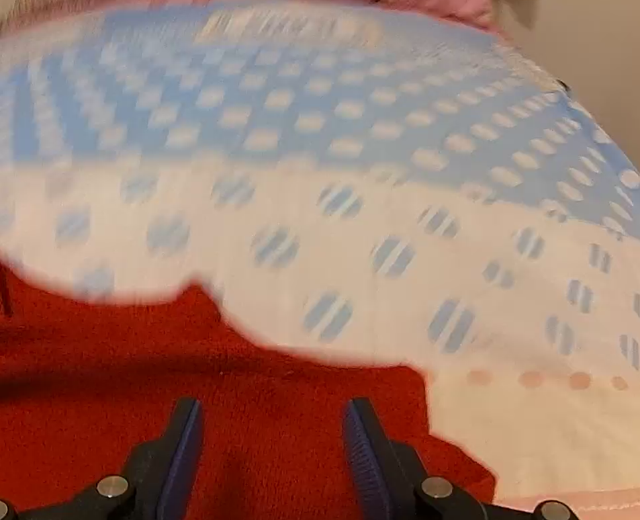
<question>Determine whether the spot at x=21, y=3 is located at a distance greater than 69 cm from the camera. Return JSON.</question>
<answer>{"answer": true}</answer>
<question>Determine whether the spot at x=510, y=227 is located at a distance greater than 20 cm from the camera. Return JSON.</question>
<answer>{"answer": true}</answer>
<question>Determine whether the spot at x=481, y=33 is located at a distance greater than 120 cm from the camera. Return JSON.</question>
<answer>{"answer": false}</answer>
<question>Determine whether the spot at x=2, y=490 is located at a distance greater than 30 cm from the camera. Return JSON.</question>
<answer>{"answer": false}</answer>
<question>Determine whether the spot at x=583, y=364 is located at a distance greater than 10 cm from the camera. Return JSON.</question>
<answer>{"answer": true}</answer>
